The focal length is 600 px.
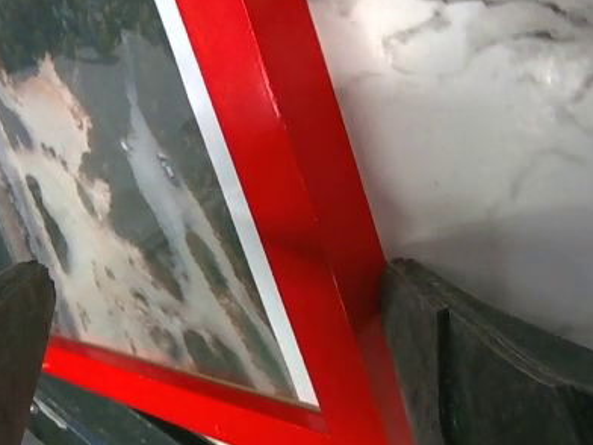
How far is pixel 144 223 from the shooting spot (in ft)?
0.671

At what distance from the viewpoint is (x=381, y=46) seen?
130 mm

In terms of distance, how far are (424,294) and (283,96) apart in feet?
0.168

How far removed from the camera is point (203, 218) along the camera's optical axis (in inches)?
7.14

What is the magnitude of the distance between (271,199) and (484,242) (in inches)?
1.94

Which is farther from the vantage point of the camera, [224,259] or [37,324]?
[224,259]

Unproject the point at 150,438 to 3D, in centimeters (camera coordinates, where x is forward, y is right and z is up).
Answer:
(31.7, -7.8, -11.5)

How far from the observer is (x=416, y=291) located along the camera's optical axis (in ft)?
0.405

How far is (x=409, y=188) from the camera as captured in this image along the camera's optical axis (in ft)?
0.467

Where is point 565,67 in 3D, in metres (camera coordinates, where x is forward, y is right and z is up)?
(0.110, 0.048, 0.028)

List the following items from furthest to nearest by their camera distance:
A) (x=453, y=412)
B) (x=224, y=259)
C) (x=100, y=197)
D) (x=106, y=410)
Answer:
(x=106, y=410), (x=100, y=197), (x=224, y=259), (x=453, y=412)

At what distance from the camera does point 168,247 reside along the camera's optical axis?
20.1 centimetres

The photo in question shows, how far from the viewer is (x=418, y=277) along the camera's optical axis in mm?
128

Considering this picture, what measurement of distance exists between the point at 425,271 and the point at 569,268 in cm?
2.9

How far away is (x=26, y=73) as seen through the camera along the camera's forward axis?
0.213 metres

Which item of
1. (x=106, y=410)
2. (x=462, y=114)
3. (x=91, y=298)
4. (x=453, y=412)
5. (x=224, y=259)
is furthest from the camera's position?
(x=106, y=410)

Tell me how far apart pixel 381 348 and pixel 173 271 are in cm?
8.3

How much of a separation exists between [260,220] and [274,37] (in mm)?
45

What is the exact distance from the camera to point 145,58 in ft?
0.543

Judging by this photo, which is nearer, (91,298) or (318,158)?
(318,158)

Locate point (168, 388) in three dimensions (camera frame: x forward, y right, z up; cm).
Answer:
(23.3, -5.1, -6.5)

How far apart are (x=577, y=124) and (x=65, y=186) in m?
0.186

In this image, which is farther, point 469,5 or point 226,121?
point 226,121
